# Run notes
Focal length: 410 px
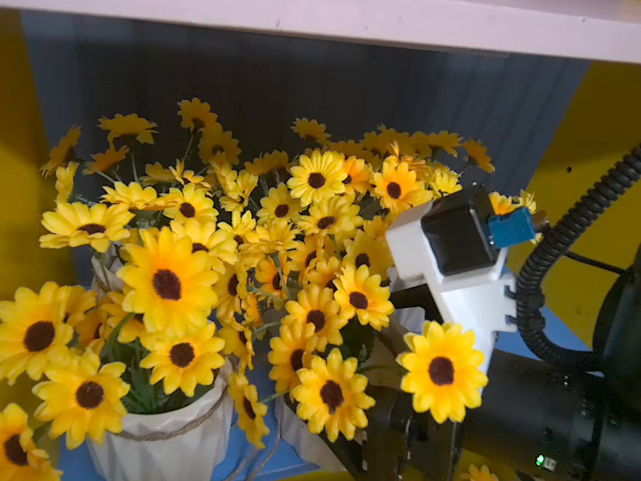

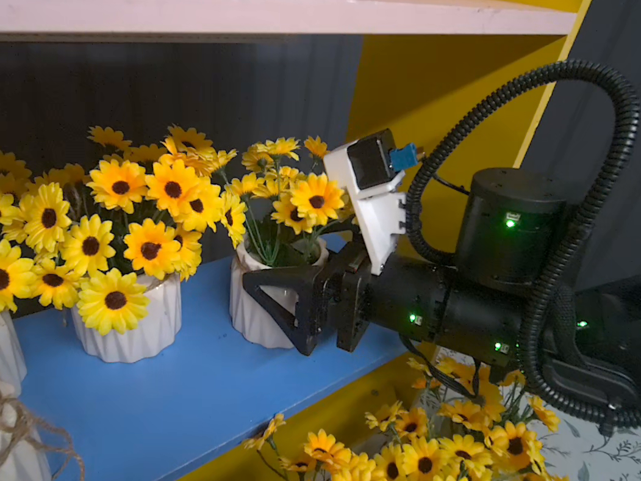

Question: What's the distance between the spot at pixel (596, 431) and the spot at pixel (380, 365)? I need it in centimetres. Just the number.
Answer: 35.5

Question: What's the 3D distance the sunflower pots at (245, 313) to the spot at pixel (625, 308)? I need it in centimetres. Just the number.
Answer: 27.2

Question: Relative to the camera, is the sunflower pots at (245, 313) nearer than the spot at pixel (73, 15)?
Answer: No

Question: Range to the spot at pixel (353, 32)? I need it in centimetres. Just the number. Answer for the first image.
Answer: 13.2

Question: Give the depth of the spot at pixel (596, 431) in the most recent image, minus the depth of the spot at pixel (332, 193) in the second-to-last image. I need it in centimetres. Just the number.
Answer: 27.6

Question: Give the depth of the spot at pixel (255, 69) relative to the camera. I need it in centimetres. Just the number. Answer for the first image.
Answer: 50.1

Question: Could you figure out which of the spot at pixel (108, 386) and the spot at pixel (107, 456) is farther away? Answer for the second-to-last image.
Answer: spot at pixel (107, 456)

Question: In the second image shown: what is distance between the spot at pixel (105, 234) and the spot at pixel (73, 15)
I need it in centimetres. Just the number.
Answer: 15.4

